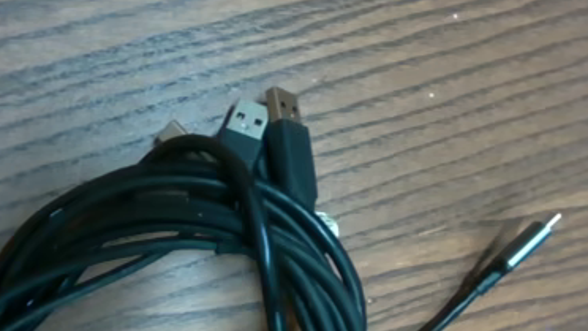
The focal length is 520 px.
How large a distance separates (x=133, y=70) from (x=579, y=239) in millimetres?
196

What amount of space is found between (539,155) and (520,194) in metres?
0.02

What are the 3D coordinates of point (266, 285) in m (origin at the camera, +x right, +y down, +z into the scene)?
(-0.007, 0.032, 0.135)

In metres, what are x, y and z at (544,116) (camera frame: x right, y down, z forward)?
(0.109, -0.021, 0.223)

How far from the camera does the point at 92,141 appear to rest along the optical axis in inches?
6.33

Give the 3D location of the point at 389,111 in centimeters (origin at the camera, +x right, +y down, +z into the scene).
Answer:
(3.6, -2.0, 19.8)

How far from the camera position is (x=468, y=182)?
0.677ft

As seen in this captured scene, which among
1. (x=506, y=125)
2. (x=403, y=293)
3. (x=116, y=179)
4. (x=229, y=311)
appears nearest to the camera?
(x=116, y=179)

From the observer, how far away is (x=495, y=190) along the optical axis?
0.21m

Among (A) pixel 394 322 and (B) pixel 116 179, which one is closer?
(B) pixel 116 179

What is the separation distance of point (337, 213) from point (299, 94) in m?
0.04

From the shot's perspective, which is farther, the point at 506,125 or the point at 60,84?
the point at 506,125

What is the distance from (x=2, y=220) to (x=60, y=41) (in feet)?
0.19

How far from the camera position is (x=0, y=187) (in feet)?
0.49

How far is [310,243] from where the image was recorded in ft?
0.49

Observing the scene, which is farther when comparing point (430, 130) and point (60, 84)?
point (430, 130)

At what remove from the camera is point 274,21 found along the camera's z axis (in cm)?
18.6

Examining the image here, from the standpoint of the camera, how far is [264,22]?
0.18 meters

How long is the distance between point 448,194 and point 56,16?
0.500 ft

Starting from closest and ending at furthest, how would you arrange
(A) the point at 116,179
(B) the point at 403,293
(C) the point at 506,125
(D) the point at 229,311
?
1. (A) the point at 116,179
2. (D) the point at 229,311
3. (B) the point at 403,293
4. (C) the point at 506,125

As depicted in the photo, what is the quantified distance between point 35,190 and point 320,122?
0.10 metres

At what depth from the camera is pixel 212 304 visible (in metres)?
0.17

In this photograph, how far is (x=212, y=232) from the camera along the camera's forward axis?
14.2 centimetres
